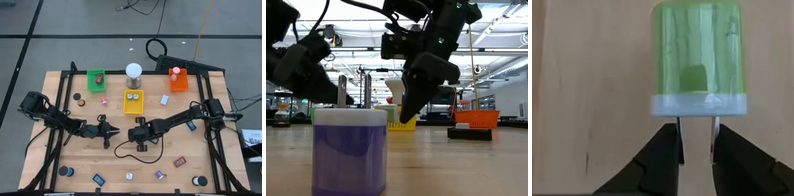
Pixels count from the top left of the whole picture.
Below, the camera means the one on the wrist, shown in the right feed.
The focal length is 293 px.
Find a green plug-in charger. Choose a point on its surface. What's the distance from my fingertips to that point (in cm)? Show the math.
Where the fingertips would meet: pixel (694, 135), depth: about 10.9 cm
Green plug-in charger: pixel (697, 48), depth: about 7.3 cm
Forward = object depth - fingertip depth = 7.3 - 10.9 = -3.6 cm
Right of the fingertips: about -0.3 cm
Down from the fingertips: about -2.8 cm
Distance = sqrt(forward^2 + right^2 + down^2) = sqrt((-3.6)^2 + (-0.3)^2 + (-2.8)^2) = 4.6 cm
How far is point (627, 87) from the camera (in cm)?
12.4
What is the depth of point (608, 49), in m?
0.124
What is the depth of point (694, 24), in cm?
7.5
